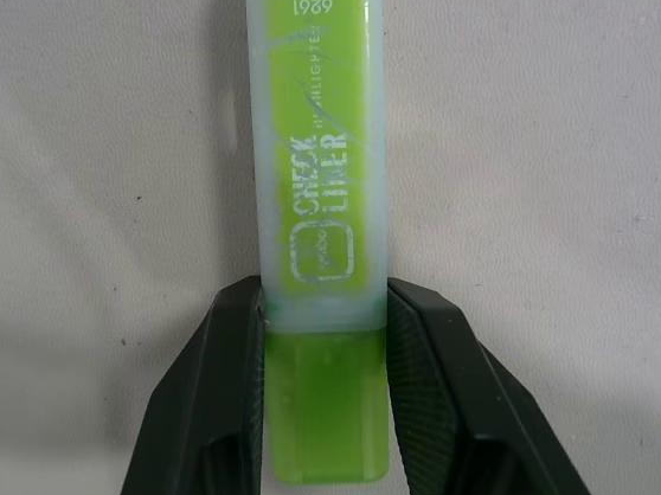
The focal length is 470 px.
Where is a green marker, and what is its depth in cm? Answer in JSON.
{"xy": [320, 207], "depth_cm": 8.9}
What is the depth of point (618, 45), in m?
0.096
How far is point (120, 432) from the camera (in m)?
0.117
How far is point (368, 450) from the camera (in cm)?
9.5
